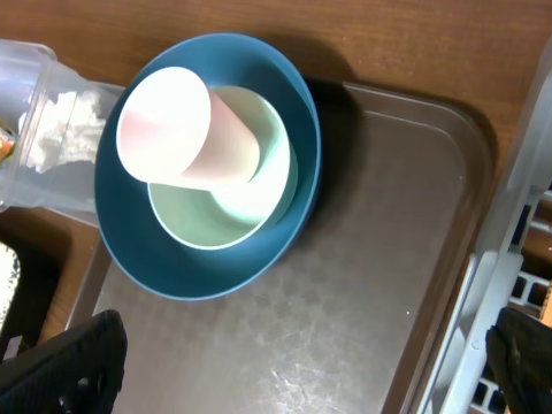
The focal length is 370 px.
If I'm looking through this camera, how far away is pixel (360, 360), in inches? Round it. approximately 10 inches
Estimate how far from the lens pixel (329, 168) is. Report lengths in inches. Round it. approximately 11 inches
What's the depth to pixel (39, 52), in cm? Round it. approximately 30 centimetres
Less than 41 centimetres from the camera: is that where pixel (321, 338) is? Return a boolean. true
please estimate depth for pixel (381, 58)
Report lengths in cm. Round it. approximately 28 centimetres
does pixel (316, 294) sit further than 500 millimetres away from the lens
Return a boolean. false
